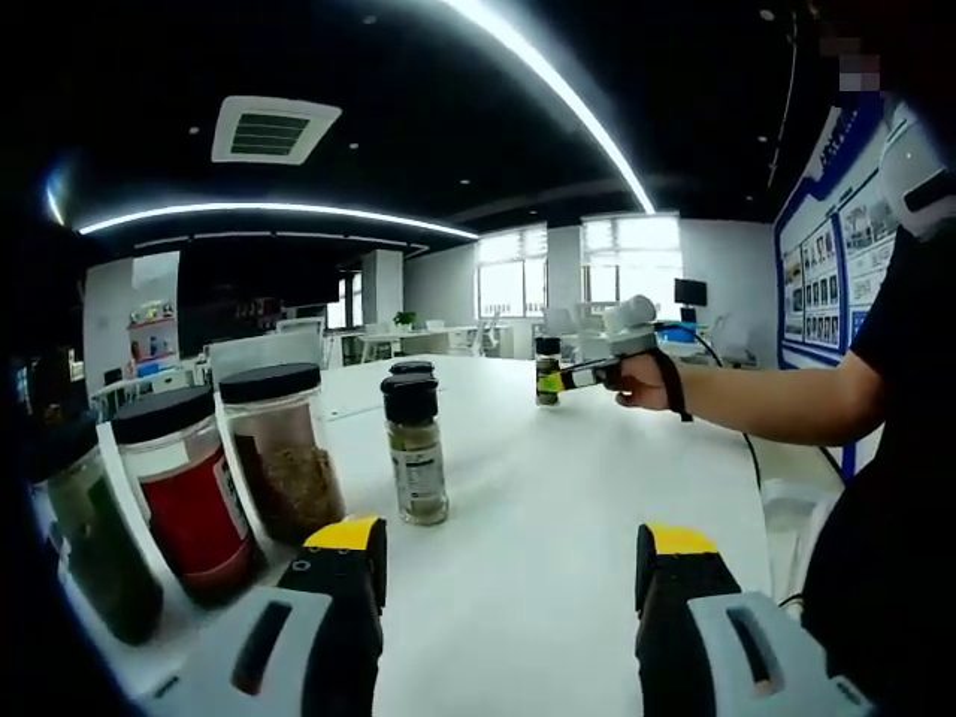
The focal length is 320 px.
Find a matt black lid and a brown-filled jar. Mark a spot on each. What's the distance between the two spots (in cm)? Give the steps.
Matt black lid: pixel (413, 392), depth: about 19.5 cm
Brown-filled jar: pixel (271, 402), depth: about 15.6 cm
Difference across the image: about 8.5 cm
Depth difference = 19.5 - 15.6 = 3.9 cm
Total distance = sqrt(difference across the image^2 + depth difference^2) = sqrt(8.5^2 + 3.9^2) = 9.4 cm
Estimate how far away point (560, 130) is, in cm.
215.6
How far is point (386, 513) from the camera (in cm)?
22.5
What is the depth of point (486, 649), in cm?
11.0
